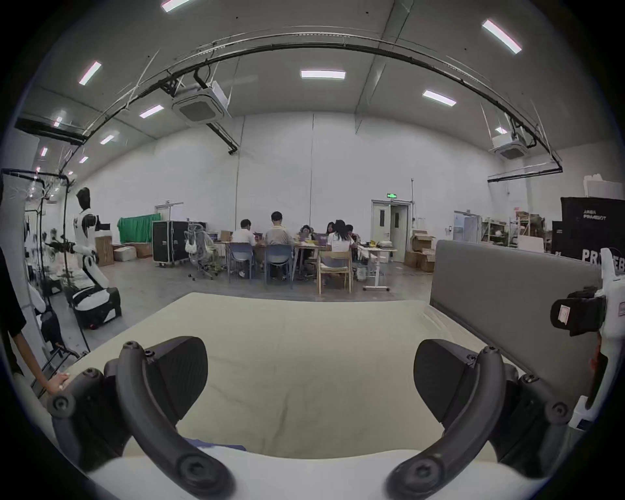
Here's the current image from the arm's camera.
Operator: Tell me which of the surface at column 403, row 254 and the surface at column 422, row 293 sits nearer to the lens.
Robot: The surface at column 422, row 293.
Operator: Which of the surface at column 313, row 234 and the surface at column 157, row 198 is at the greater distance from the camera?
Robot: The surface at column 157, row 198.
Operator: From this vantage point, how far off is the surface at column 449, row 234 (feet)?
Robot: 19.8 feet.
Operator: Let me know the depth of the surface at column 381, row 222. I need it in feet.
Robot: 19.8 feet.
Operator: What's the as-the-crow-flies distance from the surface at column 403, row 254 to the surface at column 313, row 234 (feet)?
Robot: 13.0 feet.
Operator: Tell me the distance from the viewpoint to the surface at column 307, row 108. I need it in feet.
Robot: 17.3 feet.
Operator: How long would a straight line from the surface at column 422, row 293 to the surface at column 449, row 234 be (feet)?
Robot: 15.7 feet.
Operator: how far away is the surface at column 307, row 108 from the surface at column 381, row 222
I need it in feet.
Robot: 15.9 feet.
